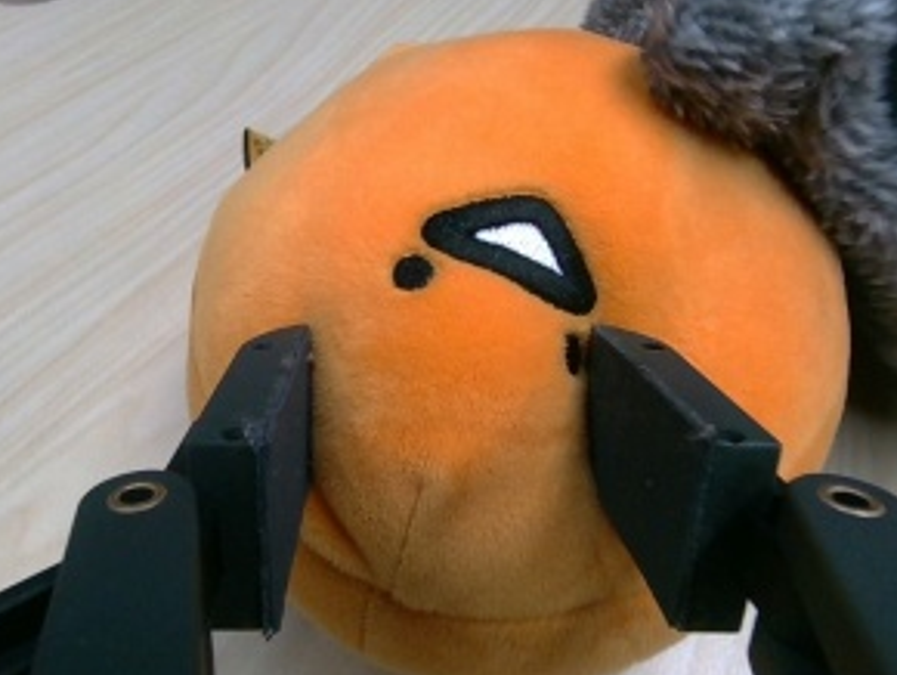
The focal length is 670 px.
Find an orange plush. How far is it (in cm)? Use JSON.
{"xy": [487, 209], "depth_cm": 10.1}
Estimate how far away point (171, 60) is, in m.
0.320
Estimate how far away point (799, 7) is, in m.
0.116
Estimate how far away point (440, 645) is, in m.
0.098
